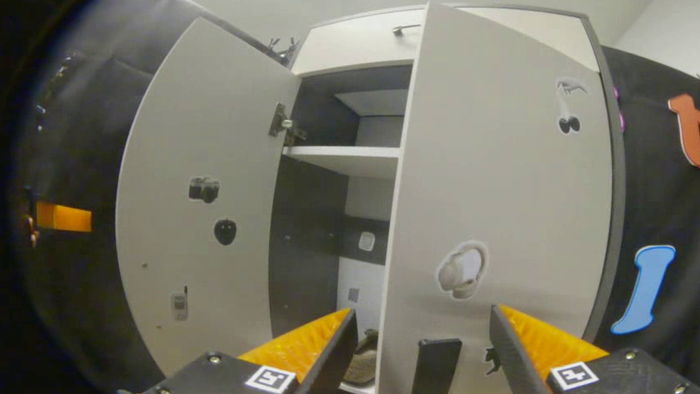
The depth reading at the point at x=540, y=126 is 0.189 m.
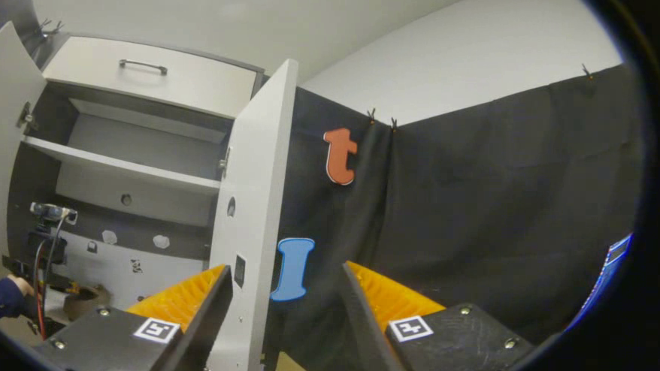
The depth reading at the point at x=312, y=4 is 1.312 m.
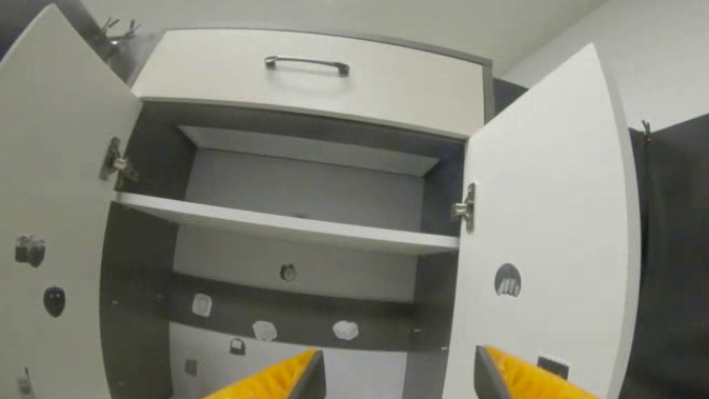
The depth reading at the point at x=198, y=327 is 0.591 m.
